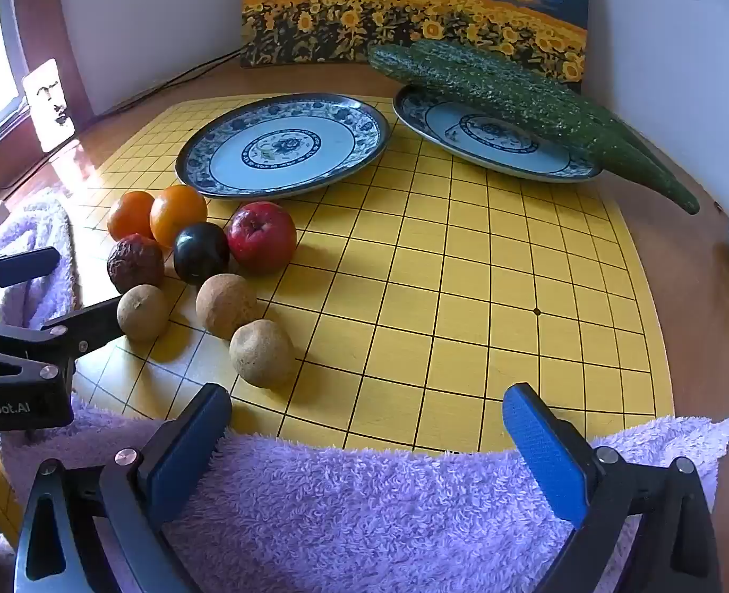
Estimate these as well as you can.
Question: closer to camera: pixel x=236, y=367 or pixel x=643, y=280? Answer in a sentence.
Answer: Checking pixel x=236, y=367 against pixel x=643, y=280, the one with less depth is pixel x=236, y=367.

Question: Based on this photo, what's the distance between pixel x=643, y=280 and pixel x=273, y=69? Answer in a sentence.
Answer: As the crow flies, pixel x=643, y=280 to pixel x=273, y=69 is 0.474 m.

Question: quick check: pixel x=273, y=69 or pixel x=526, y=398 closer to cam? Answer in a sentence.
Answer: Comparing pixel x=273, y=69 and pixel x=526, y=398, the smaller distance from the camera belongs to pixel x=526, y=398.

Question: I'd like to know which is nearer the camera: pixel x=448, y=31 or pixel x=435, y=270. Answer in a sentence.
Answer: Depth-wise, of pixel x=448, y=31 and pixel x=435, y=270, the nearer is pixel x=435, y=270.

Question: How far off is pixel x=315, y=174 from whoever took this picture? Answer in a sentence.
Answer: The distance from the camera to pixel x=315, y=174 is 0.185 m.

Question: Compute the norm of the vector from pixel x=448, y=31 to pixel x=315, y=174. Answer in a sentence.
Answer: Taking depth into account, pixel x=448, y=31 and pixel x=315, y=174 are 0.326 m apart.

